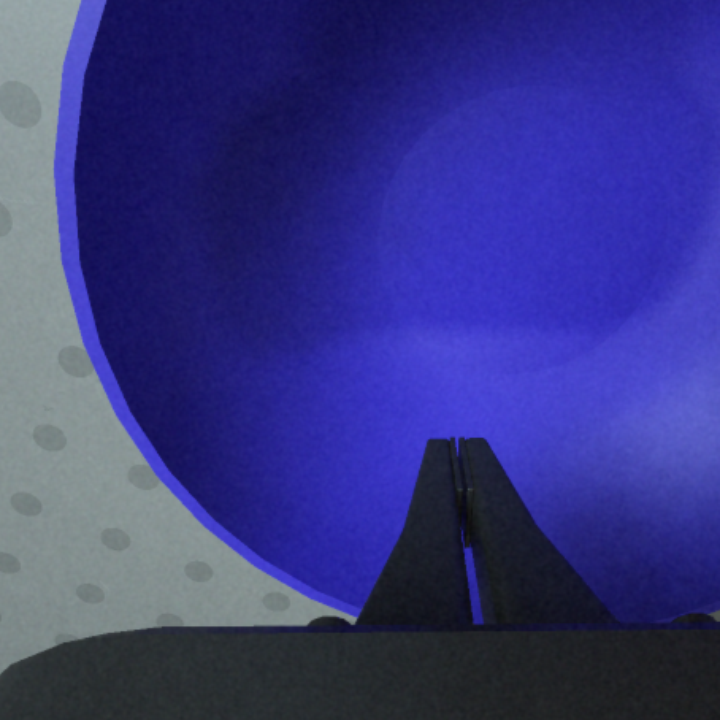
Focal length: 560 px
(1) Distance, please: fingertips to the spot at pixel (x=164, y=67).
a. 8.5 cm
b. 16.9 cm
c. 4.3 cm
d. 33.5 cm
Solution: a
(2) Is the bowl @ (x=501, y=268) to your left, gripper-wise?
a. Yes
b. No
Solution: b
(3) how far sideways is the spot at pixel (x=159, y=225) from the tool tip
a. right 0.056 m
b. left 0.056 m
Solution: b
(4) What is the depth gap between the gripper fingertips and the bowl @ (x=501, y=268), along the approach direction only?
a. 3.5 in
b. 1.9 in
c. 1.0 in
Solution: b
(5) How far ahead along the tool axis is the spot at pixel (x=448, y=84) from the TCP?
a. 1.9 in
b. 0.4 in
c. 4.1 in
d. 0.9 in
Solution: a
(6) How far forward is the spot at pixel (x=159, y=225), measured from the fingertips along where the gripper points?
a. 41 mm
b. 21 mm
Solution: b
